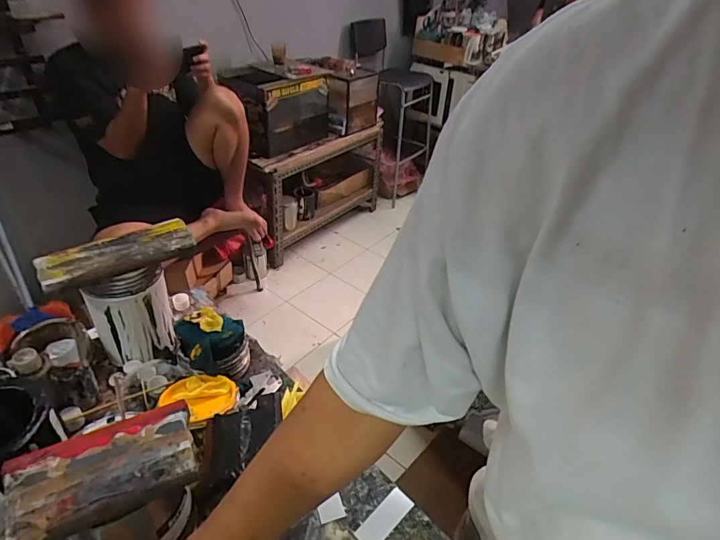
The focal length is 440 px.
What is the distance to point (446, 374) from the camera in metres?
0.298

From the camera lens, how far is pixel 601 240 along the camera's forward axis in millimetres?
198

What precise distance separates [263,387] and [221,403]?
8.3 centimetres

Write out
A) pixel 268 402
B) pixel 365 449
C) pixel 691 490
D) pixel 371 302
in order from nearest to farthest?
pixel 691 490
pixel 371 302
pixel 365 449
pixel 268 402

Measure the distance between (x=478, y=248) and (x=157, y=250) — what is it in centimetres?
52.6

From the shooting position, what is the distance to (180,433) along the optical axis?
16.59 inches

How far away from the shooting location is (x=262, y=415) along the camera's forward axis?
0.557 m

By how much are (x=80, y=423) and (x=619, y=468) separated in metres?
0.631

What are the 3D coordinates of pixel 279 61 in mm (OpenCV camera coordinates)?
(-435, -1123, 2374)

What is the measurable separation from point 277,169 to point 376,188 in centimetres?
92.6

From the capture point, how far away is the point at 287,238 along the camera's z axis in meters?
2.287

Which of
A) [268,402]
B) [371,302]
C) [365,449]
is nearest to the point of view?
[371,302]

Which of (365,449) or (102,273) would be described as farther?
(102,273)

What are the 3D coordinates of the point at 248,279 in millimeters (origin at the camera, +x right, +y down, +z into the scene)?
(-557, 45, 2202)

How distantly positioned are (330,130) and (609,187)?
2.378 meters

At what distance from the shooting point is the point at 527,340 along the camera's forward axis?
239mm

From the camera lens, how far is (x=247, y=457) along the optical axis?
1.681 feet

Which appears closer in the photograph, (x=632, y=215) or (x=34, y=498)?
(x=632, y=215)

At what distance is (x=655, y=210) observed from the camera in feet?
0.597

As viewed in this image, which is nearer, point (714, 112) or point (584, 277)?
point (714, 112)

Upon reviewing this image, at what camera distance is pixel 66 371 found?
0.571m

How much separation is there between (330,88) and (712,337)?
2.342 meters

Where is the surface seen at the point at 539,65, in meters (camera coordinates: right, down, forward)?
(0.081, -0.093, 0.200)
